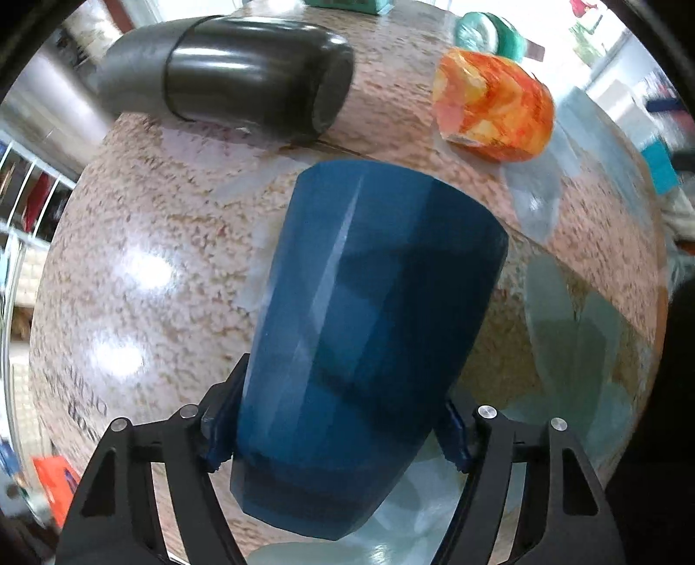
What's the camera depth reading for the dark blue faceted cup at x=369, y=330? Tell me briefly. Write missing for anything that's not in the picture.
About 63 mm from the camera.
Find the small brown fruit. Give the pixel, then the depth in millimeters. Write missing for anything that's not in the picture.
missing
